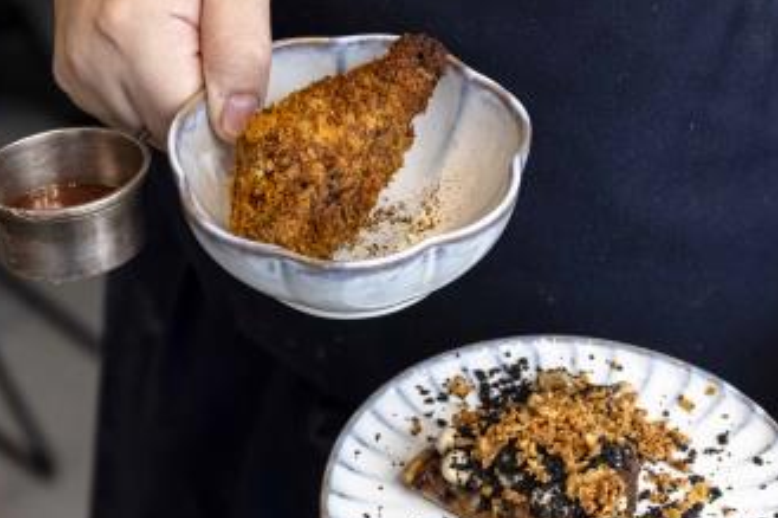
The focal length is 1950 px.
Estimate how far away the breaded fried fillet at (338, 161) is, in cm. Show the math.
Endpoints: (413, 34), (301, 257)
Physical size ≈ 11.2 cm
Size in pixels = sqrt((413 - 301)^2 + (257 - 34)^2) = 250 px
Distance from the camera = focal length * physical size / size in pixels = 1950 * 11.2 / 250 = 87.4 cm
